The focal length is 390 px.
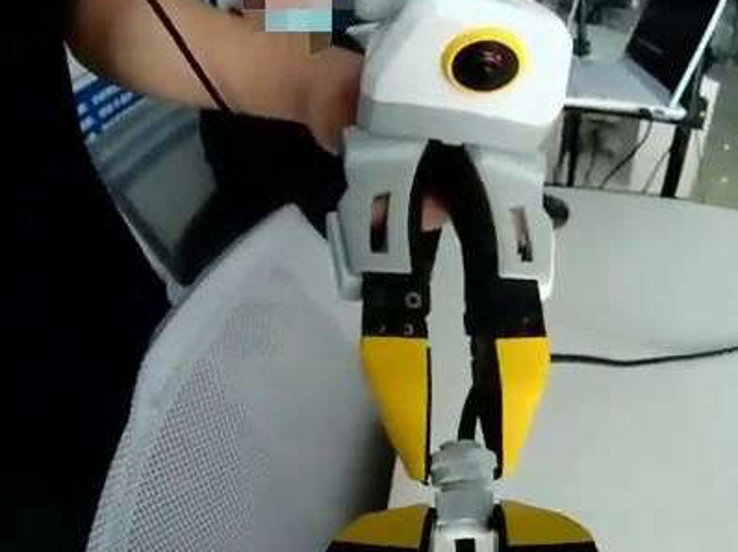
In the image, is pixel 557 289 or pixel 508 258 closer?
pixel 508 258

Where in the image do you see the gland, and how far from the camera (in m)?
(460, 478), 0.105 m

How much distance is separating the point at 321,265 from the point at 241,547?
0.770 ft

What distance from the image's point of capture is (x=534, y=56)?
108mm

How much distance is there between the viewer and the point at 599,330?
0.335 meters

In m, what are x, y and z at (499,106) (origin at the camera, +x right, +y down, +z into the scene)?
(0.044, -0.063, 0.128)

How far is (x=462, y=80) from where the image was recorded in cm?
11.9

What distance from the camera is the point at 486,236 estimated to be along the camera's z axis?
5.62 inches

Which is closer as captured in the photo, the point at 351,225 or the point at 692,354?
the point at 351,225

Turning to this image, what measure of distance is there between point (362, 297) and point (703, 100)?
730 mm

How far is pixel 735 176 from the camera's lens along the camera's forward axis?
1.807m

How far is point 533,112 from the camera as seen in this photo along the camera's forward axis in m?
0.128

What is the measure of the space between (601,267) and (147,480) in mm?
479

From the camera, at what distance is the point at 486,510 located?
0.320 feet

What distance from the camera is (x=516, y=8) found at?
0.324ft

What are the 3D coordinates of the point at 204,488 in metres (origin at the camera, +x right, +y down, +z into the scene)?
(-0.116, 0.133, 0.217)

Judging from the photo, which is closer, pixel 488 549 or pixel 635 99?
pixel 488 549

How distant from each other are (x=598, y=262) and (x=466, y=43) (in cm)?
38.8
